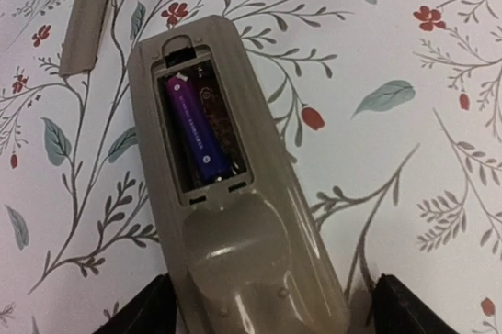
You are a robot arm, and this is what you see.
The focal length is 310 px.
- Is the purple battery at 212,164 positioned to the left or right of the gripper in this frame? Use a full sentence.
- The lateral correction needed for the purple battery at 212,164 is to the left.
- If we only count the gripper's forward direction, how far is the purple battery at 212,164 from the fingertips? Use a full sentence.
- The approach-axis offset between the TCP and the purple battery at 212,164 is 0.7 in.
